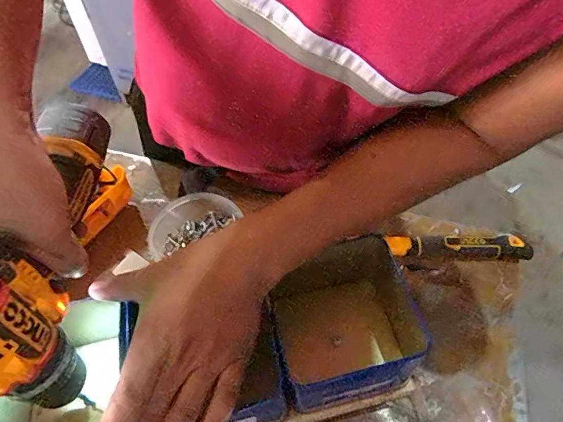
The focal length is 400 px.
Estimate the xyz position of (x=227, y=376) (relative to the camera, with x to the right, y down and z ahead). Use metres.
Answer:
(-0.037, 0.115, 0.280)

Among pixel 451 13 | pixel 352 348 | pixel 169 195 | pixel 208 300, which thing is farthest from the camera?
pixel 169 195

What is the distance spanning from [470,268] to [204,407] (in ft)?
1.350

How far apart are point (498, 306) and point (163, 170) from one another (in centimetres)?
52.9

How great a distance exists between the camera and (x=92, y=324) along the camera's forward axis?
1.318 feet

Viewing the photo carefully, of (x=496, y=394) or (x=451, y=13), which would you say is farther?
(x=496, y=394)

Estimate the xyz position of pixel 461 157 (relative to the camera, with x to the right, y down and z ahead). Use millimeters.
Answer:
(154, -46, 343)

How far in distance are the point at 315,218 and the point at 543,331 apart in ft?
4.678

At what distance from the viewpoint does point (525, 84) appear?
0.275 m

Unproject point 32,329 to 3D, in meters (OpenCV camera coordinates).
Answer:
(-0.151, 0.072, 0.249)

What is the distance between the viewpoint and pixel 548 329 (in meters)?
1.377

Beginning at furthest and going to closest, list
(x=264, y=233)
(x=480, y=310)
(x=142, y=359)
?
(x=480, y=310)
(x=264, y=233)
(x=142, y=359)

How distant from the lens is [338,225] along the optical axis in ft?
1.125

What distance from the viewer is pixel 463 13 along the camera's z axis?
204 mm

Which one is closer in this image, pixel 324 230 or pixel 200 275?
pixel 200 275

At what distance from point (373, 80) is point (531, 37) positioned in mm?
92

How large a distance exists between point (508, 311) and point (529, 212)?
130.5 cm

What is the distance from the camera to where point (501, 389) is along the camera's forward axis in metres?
0.446

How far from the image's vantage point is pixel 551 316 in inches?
55.48

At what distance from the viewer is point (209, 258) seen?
29.8cm

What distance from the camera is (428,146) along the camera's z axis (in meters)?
0.335

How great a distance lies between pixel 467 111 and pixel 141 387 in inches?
12.10

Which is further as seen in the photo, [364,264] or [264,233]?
[364,264]
